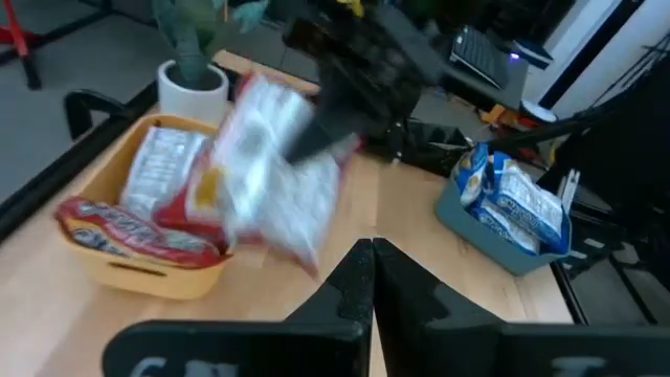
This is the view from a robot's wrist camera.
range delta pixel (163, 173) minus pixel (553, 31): -261.9 centimeters.
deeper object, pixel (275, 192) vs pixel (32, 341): Pixel (32, 341).
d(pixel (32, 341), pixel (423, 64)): 37.6 centimeters.
